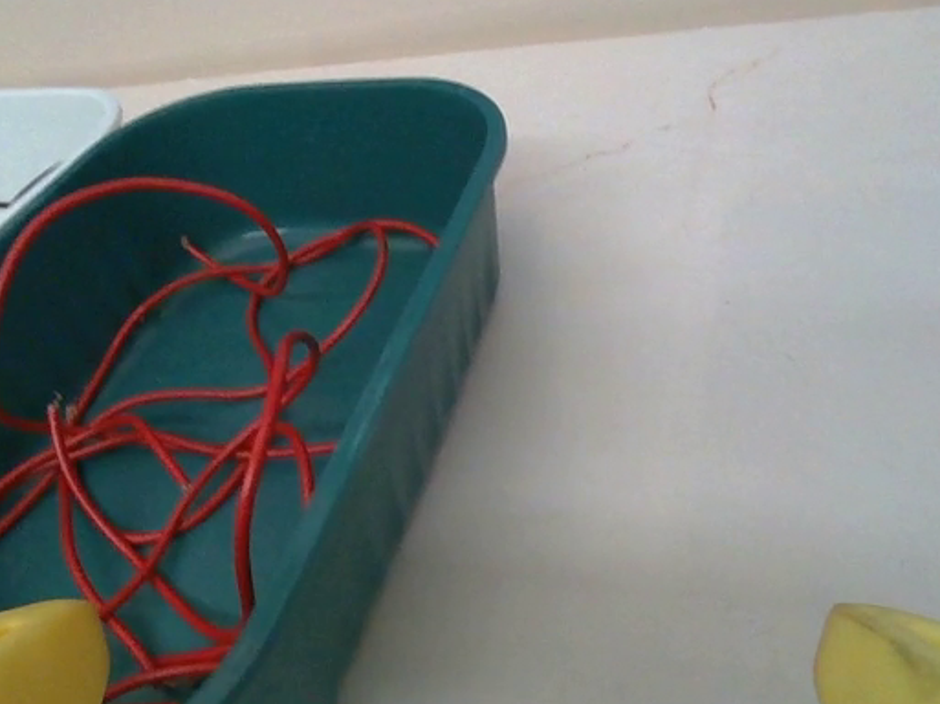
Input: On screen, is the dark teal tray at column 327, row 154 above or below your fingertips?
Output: Above.
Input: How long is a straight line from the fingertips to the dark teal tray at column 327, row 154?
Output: 23.2cm.
